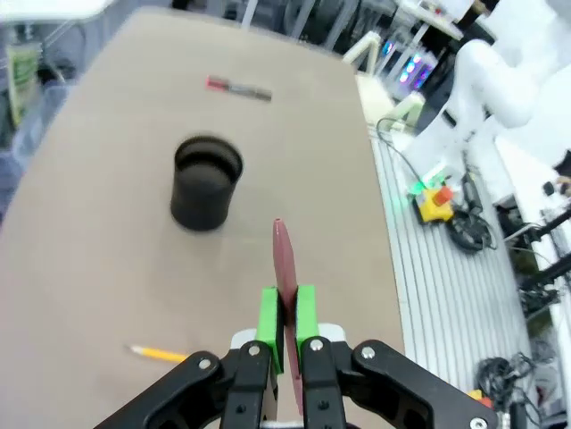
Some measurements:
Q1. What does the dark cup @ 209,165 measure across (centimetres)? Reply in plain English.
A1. A grasp on the dark cup @ 209,165 requires a jaw opening of about 7.1 centimetres.

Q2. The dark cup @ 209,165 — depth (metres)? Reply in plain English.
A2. The estimated depth of the dark cup @ 209,165 from the camera is 0.412 metres.

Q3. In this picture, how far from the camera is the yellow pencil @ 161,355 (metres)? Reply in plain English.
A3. The depth of the yellow pencil @ 161,355 is 0.333 metres.

